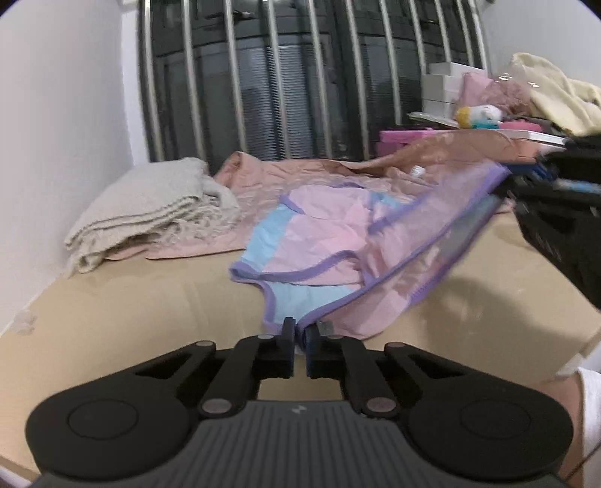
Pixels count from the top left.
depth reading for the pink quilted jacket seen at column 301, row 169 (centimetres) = 83.8
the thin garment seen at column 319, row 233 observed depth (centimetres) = 37.1
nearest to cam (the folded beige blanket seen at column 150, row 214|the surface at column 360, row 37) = folded beige blanket seen at column 150, row 214
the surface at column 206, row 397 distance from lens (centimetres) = 6.1
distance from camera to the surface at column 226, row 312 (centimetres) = 24.3
